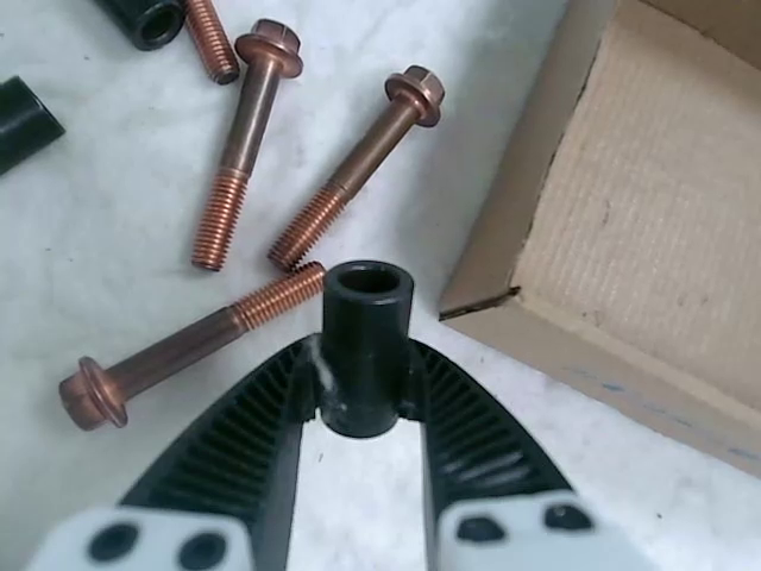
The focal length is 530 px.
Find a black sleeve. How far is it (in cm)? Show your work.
Location: (365, 339)
Edge pixels: (357, 438), (369, 261)
Apparent size = √((369 - 357)² + (438 - 261)²) = 177 px
True size ≈ 4.3 cm
Distance = focal length × true size / apparent size = 530 × 4.3 / 177 = 12.9 cm
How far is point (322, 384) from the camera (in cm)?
12.8
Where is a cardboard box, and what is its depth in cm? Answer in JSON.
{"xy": [642, 202], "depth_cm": 21.5}
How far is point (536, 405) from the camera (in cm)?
20.2
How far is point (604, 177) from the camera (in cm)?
21.3
